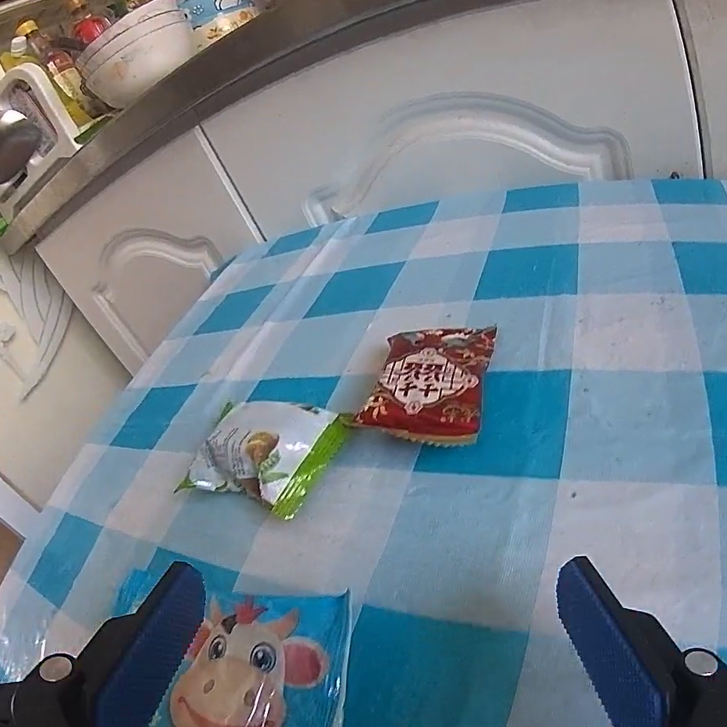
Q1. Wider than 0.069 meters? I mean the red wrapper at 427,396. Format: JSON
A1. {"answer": false}

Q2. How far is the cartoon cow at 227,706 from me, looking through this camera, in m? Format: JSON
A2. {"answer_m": 0.123}

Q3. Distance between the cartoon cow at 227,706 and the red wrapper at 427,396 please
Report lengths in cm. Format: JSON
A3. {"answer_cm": 13.0}

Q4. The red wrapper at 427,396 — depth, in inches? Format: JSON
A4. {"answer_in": 7.2}

